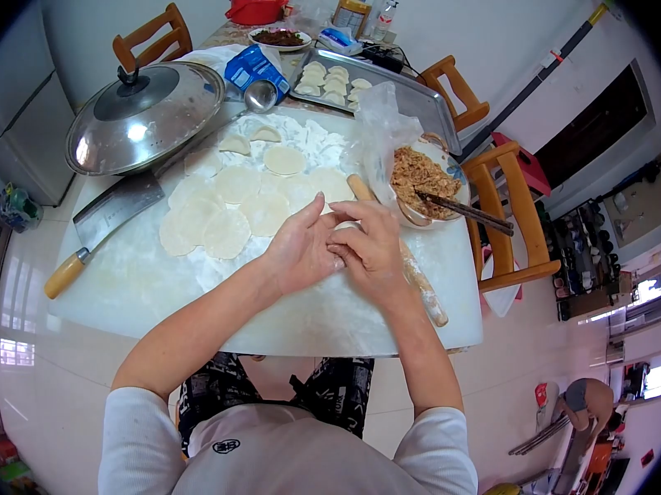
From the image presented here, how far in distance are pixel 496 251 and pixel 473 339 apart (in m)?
0.308

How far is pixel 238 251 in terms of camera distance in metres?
0.332

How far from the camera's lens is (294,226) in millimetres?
270

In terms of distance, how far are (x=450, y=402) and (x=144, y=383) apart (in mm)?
397

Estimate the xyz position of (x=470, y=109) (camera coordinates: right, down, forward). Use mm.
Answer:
(479, -477, 679)

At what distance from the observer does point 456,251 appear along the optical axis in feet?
1.463

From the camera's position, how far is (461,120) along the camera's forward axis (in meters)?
0.701

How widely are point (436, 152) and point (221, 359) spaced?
656mm

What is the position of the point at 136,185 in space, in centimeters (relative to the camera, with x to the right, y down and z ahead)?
(-31.1, -10.5, 31.4)

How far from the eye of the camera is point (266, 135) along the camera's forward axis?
41.5 centimetres

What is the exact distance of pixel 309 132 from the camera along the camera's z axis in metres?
0.458

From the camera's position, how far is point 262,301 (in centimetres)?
27.1

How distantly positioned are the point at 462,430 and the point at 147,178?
0.618 metres

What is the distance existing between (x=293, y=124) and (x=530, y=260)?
2.063 feet

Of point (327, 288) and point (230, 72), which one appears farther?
point (230, 72)

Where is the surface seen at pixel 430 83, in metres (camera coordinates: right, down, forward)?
(0.446, -0.732, 0.890)

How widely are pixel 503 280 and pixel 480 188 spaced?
0.965 ft

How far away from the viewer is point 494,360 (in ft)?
4.679

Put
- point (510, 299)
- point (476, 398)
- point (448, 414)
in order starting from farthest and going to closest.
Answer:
point (476, 398) > point (510, 299) > point (448, 414)

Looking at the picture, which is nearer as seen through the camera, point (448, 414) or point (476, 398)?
point (448, 414)

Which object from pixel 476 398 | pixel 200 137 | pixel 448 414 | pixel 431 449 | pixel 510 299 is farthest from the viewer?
pixel 476 398

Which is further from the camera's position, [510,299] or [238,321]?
[510,299]

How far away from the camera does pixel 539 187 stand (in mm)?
1175
